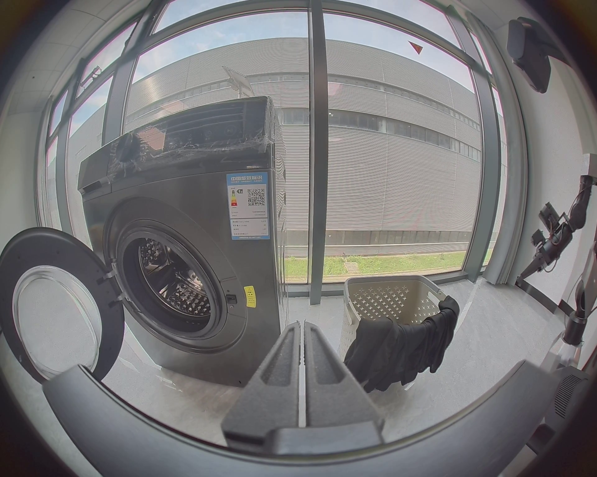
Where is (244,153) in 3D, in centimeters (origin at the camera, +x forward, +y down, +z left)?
(21.7, -12.6, 8.0)

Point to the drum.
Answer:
(172, 285)

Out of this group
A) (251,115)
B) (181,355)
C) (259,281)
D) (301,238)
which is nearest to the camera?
(251,115)

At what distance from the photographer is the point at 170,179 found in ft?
0.74

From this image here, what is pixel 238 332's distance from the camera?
34.3 cm

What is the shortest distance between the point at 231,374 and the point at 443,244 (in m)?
1.50

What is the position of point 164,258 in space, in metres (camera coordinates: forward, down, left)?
(0.586, 0.088, 0.590)

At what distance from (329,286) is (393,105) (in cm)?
118.4

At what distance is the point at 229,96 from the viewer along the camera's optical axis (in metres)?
0.64

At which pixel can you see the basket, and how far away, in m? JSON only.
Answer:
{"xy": [385, 281], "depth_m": 0.592}

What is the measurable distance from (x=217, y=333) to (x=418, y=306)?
2.471 ft

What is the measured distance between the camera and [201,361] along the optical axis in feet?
1.27

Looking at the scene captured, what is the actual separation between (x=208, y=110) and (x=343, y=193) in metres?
0.77

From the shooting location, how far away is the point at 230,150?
8.30 inches

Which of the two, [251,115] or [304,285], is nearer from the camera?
[251,115]

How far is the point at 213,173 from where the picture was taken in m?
0.23

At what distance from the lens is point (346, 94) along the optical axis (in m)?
0.66

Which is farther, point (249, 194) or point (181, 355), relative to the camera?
point (181, 355)

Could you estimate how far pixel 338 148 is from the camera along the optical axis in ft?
2.55
